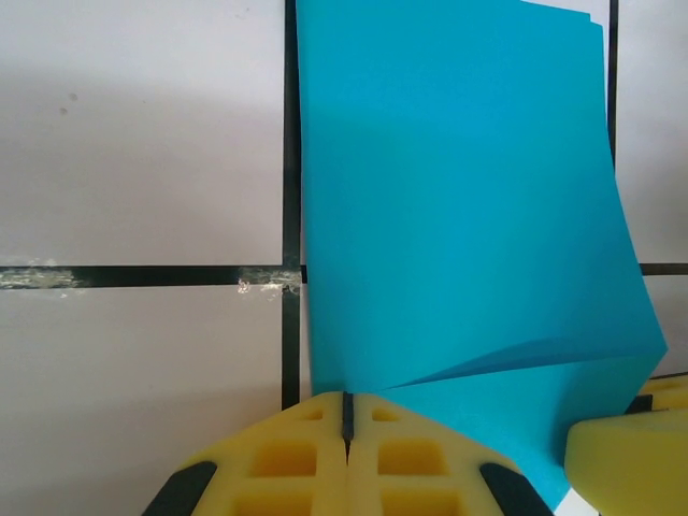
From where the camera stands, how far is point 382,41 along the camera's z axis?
0.322ft

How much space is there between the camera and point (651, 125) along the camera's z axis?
136mm

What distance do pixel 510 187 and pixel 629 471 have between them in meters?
0.070

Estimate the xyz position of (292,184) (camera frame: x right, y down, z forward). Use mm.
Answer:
(-11, -16, 92)

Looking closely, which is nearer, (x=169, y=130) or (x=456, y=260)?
(x=169, y=130)

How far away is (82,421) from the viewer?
78 millimetres

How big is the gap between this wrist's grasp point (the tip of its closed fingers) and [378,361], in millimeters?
14

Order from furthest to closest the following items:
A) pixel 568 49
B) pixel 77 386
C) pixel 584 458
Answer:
1. pixel 568 49
2. pixel 584 458
3. pixel 77 386

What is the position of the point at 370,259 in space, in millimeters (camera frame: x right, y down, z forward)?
(7, 0, 98)

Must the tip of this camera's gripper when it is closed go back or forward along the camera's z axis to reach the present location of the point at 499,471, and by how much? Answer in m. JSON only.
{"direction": "back", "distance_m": 0.032}

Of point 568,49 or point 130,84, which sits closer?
point 130,84

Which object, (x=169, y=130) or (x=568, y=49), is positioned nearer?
(x=169, y=130)

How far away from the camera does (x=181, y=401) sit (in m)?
0.084

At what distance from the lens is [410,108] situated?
0.101 metres

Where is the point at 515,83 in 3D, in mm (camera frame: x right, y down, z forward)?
(47, -48, 113)

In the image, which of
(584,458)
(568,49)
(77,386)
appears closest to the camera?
(77,386)

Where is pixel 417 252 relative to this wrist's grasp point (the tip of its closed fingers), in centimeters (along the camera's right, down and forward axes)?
(1.7, -3.6, 0.9)

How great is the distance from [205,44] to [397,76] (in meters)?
0.043

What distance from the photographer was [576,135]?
0.122 meters

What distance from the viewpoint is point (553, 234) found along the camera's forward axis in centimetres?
11.9

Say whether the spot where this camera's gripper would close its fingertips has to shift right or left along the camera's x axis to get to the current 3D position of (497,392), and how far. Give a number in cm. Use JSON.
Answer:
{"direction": "right", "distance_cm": 3.9}

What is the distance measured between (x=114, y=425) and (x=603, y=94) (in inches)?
6.03

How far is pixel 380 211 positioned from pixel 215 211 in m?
0.037

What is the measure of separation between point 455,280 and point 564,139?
0.180 feet

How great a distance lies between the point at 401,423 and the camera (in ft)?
0.251

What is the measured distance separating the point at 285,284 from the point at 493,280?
0.182 ft

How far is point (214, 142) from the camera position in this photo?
0.280 feet
